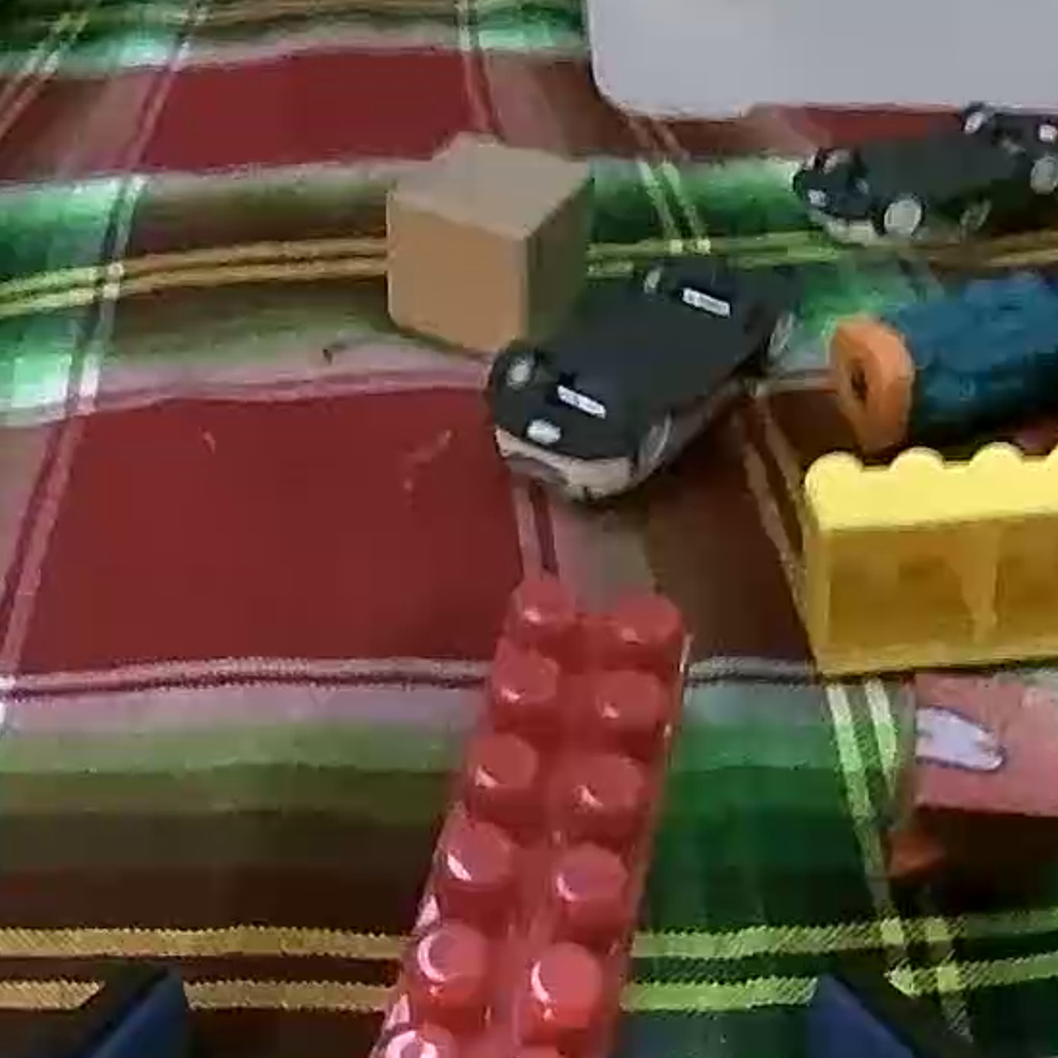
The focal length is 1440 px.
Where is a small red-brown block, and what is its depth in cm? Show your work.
Pixel: (989, 777)
Edge pixels: (981, 878), (991, 676)
Span in the image = √((991 - 981)² + (878 - 676)²) = 202 px
Physical span ≈ 2.5 cm
Distance = focal length × physical span / span in the image = 1440 × 2.5 / 202 = 17.8 cm
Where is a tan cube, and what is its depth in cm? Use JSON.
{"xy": [483, 244], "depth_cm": 24.9}
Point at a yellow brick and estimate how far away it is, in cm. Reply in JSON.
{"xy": [977, 555], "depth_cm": 18.9}
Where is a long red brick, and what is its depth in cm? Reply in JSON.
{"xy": [533, 900], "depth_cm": 15.5}
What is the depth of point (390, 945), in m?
0.171
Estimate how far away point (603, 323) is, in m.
0.241
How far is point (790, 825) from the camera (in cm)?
18.2
